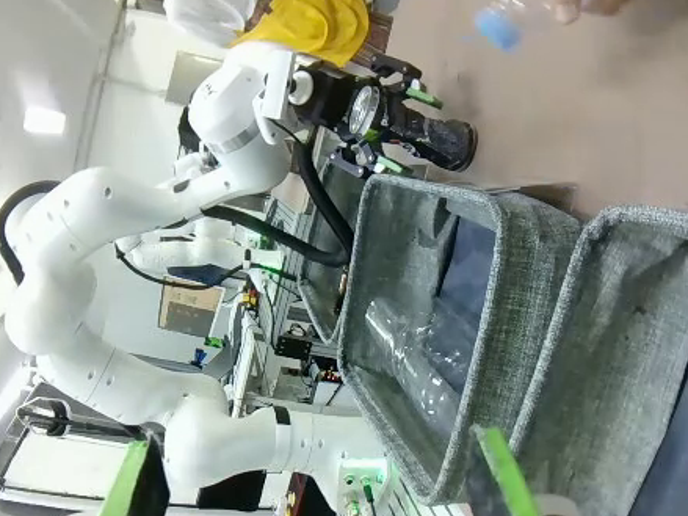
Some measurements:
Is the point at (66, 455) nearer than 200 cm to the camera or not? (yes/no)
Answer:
No
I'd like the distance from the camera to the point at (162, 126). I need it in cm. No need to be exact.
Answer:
~571 cm
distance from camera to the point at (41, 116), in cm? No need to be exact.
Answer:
~398 cm
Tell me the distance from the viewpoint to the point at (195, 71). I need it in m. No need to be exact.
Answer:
~5.76 m
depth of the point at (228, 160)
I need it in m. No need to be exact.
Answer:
~0.75 m
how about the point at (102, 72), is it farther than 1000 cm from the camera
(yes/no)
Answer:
No
